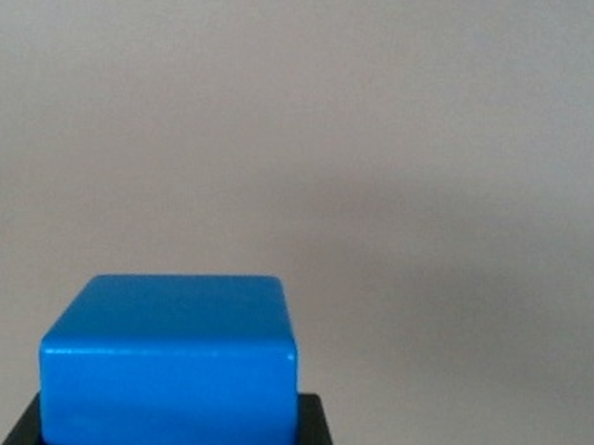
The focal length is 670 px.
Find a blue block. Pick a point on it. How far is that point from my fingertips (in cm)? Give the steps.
Where the fingertips would meet: at (181, 430), depth ≈ 16.4 cm
Blue block: at (170, 373), depth ≈ 13.3 cm
Ahead = object depth − fingertip depth = 13.3 − 16.4 = -3.1 cm
Right of the fingertips ≈ 0.0 cm
Down from the fingertips ≈ -2.3 cm
Straight-line distance = √(ahead² + right² + down²) = √((-3.1)² + 0.0² + (-2.3)²) = 3.9 cm
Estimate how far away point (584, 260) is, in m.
0.445
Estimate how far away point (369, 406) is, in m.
0.472
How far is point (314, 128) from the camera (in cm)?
44.0
